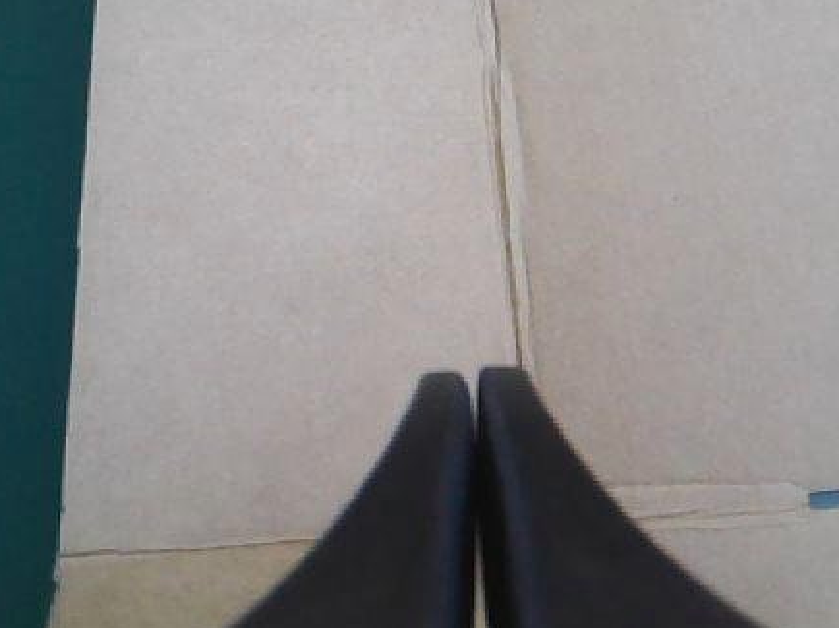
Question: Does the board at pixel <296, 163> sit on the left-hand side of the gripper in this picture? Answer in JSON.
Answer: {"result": true}

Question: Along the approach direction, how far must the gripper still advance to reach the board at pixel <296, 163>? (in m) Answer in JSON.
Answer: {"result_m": 0.151}

